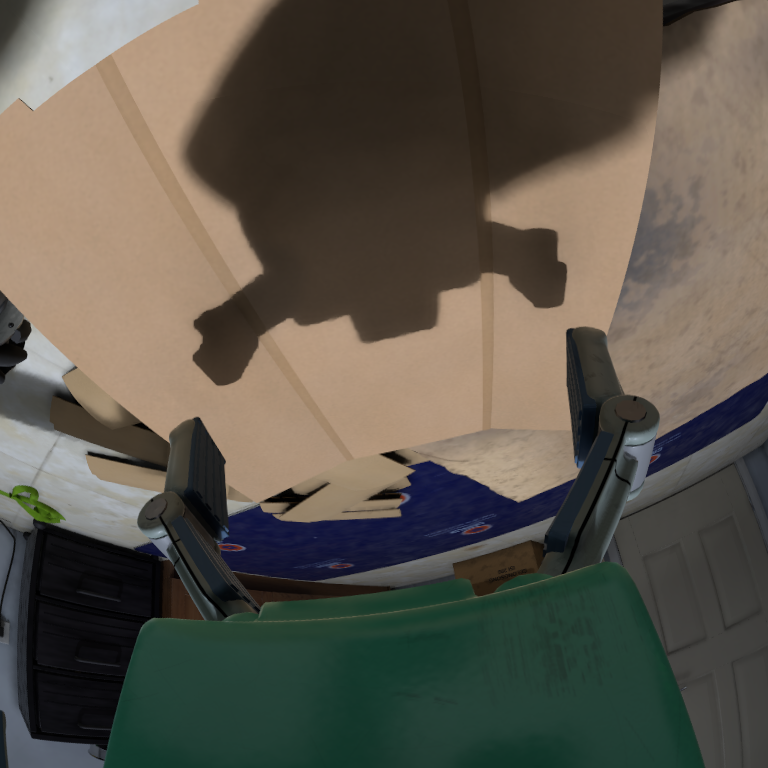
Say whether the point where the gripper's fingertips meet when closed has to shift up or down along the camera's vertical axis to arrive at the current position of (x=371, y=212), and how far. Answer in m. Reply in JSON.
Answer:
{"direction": "up", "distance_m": 0.061}

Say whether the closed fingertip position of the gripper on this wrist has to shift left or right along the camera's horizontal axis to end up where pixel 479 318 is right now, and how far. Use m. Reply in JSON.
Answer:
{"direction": "right", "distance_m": 0.043}

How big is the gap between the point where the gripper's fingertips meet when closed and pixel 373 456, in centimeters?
31.4

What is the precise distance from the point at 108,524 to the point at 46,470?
13.68 inches

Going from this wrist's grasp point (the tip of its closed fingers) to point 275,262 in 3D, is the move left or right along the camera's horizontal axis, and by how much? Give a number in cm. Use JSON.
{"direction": "left", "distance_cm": 3.7}

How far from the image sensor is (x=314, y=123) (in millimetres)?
89

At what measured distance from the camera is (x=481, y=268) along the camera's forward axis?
14.0cm

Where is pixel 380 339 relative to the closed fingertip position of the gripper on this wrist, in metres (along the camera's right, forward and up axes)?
(0.000, 0.039, 0.025)

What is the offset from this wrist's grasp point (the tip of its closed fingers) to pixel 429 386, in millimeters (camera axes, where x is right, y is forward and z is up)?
(25, 72, 5)

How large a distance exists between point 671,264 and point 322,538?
1.008m

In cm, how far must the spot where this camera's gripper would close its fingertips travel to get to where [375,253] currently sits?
5.1

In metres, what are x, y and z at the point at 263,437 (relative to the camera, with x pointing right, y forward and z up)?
(-0.066, 0.203, -0.029)

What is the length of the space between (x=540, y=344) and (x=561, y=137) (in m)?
0.099

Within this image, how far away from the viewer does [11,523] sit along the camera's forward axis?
83.3 cm

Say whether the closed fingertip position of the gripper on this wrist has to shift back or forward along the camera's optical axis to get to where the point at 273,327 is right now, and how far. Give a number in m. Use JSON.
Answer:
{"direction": "forward", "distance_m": 0.024}

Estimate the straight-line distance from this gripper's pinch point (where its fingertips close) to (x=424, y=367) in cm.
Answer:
6.4

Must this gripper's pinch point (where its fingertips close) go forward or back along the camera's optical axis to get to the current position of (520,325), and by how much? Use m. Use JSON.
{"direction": "forward", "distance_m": 0.036}

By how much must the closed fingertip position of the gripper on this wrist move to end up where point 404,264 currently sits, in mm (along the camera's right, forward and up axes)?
(9, 8, 49)

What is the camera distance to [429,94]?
0.281 ft

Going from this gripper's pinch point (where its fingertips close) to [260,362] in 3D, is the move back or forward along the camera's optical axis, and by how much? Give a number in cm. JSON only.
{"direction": "forward", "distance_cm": 3.7}
